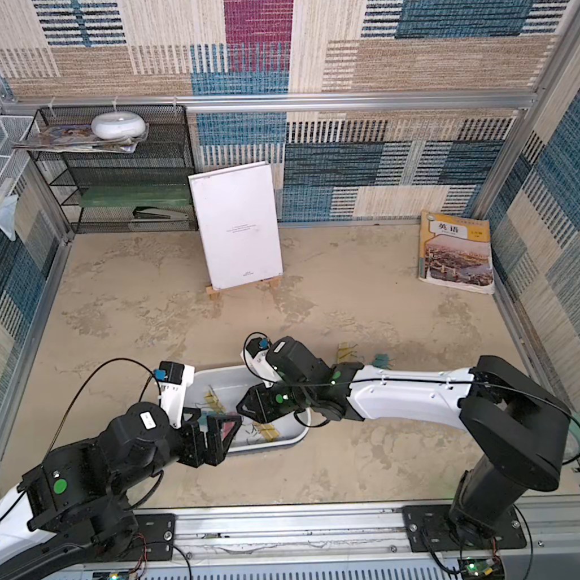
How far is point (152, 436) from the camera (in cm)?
51.3
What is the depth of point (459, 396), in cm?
49.2
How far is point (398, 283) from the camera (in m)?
1.096
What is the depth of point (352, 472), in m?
0.823
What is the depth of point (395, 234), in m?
1.208
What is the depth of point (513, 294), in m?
1.104
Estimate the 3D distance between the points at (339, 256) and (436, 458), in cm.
53.0
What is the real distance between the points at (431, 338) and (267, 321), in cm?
38.5
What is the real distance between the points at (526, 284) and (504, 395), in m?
0.652
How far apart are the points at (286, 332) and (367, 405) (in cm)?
42.7
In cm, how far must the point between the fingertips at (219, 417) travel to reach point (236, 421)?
5.4
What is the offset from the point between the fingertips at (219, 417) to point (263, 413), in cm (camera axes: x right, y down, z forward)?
7.4, 0.4, 2.7
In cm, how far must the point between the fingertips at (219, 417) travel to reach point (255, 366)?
12.1
